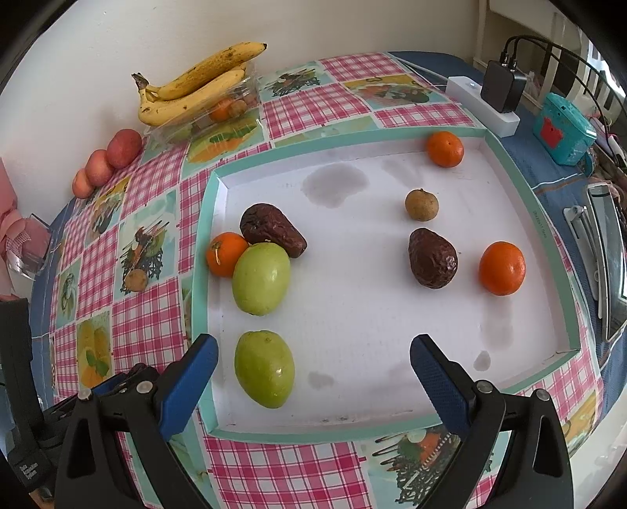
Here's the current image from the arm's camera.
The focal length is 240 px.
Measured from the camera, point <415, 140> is 0.191 m away.
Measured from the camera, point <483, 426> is 0.045 m away.
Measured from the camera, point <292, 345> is 0.163 m away.
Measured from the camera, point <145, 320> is 0.197 m away.
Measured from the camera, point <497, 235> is 0.159 m away.
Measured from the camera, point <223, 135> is 0.268 m away.
